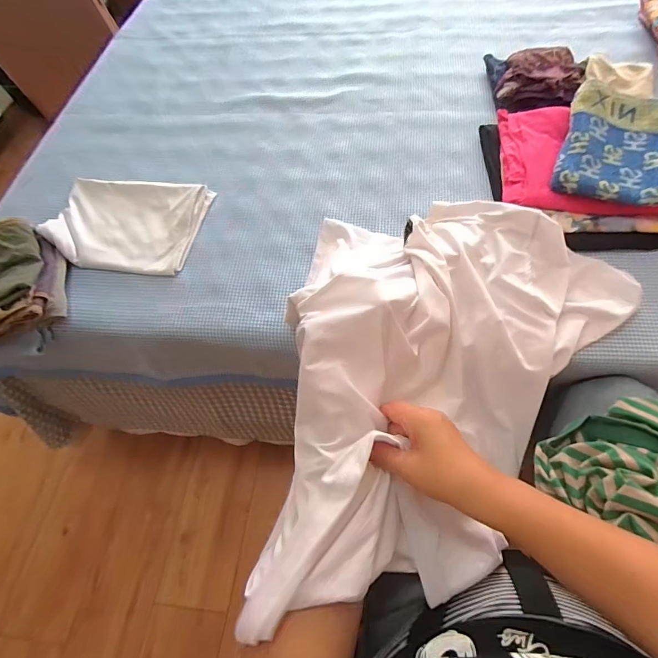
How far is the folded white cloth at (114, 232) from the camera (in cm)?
60.4
